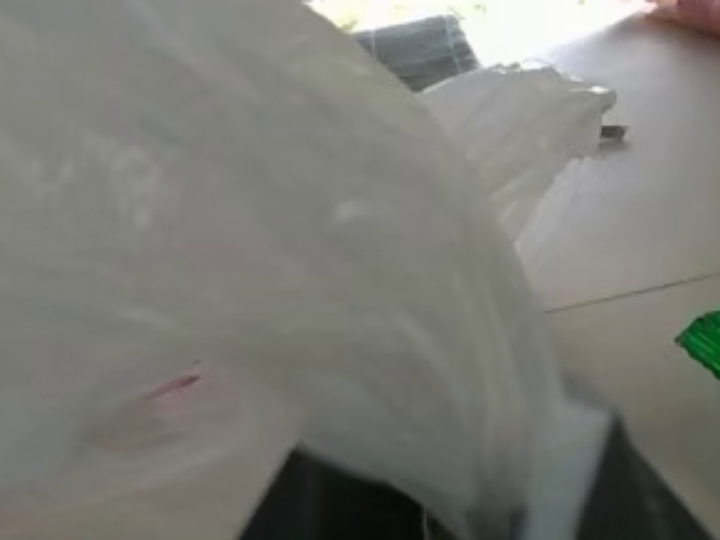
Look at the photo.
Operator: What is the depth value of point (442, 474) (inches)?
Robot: 2.7 inches
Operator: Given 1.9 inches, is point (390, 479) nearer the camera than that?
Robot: no
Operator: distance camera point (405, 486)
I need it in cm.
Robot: 7.0 centimetres
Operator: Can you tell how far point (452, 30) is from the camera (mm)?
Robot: 507 millimetres
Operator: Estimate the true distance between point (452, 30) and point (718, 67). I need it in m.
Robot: 0.135 metres
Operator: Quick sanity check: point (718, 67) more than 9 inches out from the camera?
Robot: yes
